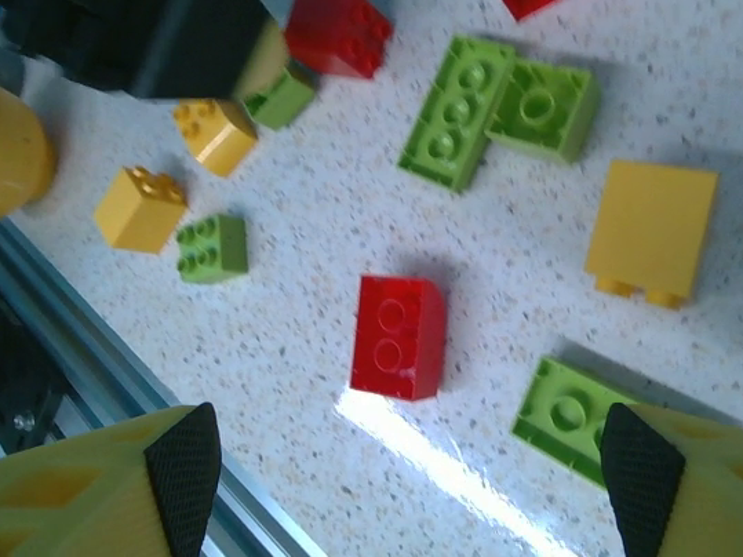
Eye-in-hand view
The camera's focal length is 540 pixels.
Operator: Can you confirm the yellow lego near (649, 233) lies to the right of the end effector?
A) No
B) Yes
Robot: B
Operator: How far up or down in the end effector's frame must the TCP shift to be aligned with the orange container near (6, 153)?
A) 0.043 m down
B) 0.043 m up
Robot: A
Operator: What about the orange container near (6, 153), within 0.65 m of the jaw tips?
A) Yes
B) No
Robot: A
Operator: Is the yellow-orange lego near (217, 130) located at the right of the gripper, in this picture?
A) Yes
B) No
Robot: B
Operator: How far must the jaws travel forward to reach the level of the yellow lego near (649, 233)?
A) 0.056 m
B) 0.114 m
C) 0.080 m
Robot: C
